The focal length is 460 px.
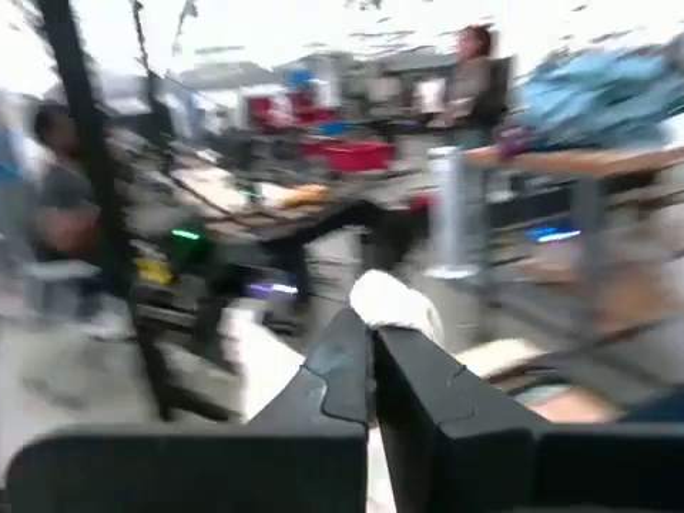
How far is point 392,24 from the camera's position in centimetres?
574.3

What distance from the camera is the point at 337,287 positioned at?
3267 mm

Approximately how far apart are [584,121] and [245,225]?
4.762ft

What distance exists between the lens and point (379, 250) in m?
0.716

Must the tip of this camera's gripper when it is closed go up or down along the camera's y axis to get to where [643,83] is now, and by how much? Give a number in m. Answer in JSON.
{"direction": "up", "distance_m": 0.685}

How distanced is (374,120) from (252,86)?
61.56 inches

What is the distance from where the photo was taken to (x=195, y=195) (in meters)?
2.125

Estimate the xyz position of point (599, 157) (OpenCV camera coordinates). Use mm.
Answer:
(909, -351, 1676)

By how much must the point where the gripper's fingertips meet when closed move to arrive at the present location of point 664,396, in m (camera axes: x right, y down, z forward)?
(0.462, 0.185, 0.580)

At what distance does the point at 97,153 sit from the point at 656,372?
2.447 meters

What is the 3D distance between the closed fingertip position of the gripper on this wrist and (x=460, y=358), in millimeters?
1021

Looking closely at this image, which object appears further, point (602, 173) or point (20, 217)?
point (20, 217)

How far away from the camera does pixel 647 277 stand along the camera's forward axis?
2.052 metres

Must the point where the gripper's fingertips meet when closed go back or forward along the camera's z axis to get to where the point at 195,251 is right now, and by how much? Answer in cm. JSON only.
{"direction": "forward", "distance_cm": 41.1}

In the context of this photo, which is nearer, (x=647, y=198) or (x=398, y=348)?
(x=398, y=348)

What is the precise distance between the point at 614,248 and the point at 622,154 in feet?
2.388

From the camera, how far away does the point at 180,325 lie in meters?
0.475

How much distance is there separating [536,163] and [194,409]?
1630 mm

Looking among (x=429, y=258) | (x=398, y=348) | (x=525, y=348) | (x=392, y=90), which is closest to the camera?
(x=398, y=348)

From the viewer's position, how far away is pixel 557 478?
37mm

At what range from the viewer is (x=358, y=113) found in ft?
19.294

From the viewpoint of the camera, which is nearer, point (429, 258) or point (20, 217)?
point (20, 217)

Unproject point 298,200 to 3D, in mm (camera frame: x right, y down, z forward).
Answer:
(-223, -284, 2323)

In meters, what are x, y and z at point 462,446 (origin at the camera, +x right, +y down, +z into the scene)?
(0.014, 0.022, 0.054)

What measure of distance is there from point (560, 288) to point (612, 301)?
19.3cm

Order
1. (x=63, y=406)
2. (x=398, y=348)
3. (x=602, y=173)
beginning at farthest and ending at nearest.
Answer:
(x=63, y=406), (x=602, y=173), (x=398, y=348)

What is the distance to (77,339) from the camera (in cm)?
287.9
